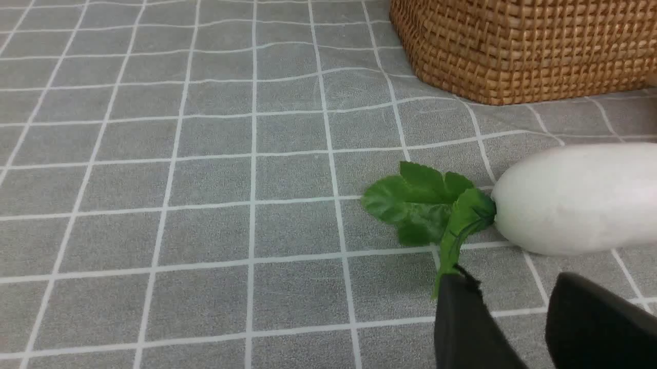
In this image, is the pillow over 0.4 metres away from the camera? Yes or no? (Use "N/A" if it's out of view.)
N/A
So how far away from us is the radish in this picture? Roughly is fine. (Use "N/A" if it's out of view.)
0.21 metres
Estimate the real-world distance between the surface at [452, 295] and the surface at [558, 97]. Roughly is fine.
0.29 metres
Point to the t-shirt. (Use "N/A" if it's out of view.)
N/A
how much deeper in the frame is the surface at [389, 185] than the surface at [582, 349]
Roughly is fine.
0.15 metres
